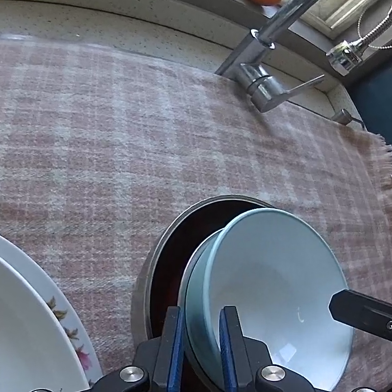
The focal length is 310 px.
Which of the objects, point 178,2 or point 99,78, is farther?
point 178,2

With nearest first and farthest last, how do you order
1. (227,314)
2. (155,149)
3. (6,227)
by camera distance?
1. (227,314)
2. (6,227)
3. (155,149)

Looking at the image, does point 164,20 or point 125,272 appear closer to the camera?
point 125,272

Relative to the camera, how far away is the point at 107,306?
0.184m

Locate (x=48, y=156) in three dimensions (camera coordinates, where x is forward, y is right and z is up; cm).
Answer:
(20.7, -10.9, 3.2)

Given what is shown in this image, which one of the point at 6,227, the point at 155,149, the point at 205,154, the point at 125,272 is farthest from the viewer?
the point at 205,154

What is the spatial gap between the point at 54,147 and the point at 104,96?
7.6 cm

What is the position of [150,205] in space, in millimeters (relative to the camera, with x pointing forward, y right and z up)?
(232, -35, -7)

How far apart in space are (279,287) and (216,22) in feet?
1.411

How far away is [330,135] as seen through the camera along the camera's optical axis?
47.2 cm

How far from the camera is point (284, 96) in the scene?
1.150 ft

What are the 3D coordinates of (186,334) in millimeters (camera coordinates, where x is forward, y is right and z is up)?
(120, -4, -59)

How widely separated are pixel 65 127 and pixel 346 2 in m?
0.704

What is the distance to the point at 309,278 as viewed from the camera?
0.177 m

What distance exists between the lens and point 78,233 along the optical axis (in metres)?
0.195

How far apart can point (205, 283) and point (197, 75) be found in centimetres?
29.1

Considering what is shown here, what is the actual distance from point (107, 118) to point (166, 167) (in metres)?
0.067

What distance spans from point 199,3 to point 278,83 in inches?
7.86

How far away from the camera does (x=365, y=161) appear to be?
513mm

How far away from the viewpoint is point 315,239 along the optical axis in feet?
0.573

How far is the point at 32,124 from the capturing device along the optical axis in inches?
8.32

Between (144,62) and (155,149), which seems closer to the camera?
(155,149)

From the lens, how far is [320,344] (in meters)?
0.160
